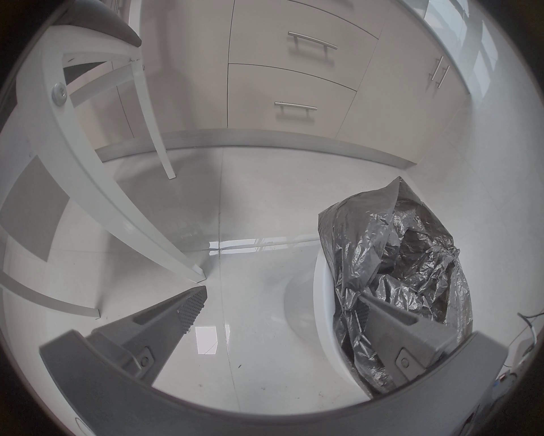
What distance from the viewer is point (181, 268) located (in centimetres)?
20.5

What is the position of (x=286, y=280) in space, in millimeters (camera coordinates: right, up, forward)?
(35, -152, 340)

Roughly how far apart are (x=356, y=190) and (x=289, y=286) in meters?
0.496

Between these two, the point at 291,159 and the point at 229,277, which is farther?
the point at 291,159

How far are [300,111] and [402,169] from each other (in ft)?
3.300

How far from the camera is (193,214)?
393mm

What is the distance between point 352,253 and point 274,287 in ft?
0.952

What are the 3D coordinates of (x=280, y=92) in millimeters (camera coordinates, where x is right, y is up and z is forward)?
(31, 409, 389)

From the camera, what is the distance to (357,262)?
0.074m

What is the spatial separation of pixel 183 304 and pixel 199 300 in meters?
0.018

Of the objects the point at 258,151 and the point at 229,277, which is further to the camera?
the point at 258,151

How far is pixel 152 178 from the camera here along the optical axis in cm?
43.7

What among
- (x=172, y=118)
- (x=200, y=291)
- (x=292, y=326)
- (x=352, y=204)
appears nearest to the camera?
(x=200, y=291)

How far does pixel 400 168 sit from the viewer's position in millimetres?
862

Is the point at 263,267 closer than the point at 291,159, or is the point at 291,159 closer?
the point at 263,267

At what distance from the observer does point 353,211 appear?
0.100 metres

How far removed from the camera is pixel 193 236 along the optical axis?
14.17 inches

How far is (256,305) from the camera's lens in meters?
0.299

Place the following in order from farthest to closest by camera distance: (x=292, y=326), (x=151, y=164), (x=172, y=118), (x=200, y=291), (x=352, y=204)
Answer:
(x=151, y=164), (x=172, y=118), (x=292, y=326), (x=352, y=204), (x=200, y=291)

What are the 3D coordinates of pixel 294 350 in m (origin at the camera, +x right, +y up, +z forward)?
(0.050, -0.292, 0.252)

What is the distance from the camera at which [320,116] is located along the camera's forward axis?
475mm

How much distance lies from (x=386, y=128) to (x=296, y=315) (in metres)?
0.849

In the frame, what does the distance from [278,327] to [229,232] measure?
26.4cm
